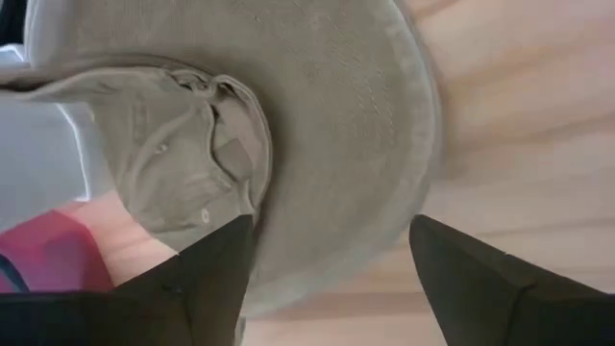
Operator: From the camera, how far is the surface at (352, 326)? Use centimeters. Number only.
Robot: 19.0
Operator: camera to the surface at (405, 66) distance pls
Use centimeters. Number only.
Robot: 11.1
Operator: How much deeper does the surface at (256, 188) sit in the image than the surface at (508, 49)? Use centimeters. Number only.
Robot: 4.7
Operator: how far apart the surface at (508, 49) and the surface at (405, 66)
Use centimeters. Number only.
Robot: 3.2
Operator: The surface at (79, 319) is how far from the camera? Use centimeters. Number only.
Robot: 3.5
